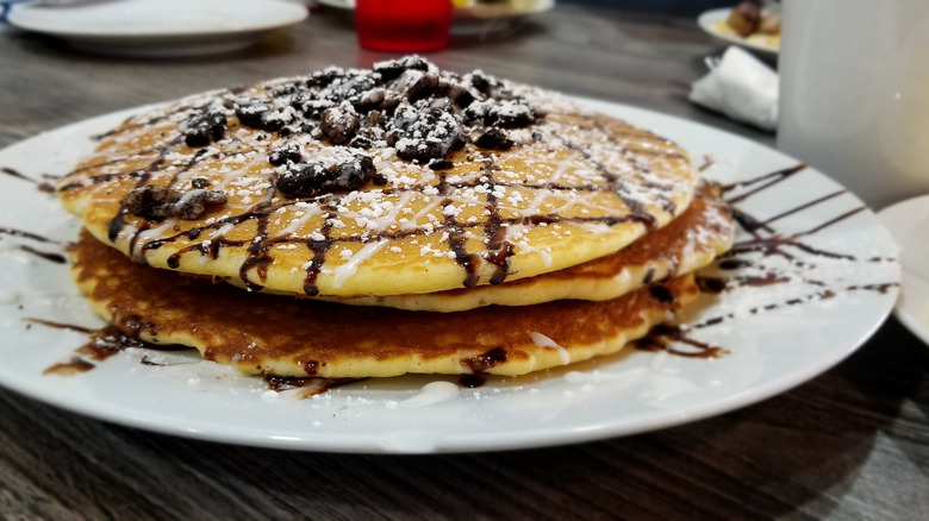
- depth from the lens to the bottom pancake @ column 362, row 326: 0.287 m
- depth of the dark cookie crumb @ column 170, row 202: 0.294 m
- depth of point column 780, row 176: 0.397 m
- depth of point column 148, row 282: 0.306 m
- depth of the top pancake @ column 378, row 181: 0.302 m
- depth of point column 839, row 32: 0.403 m
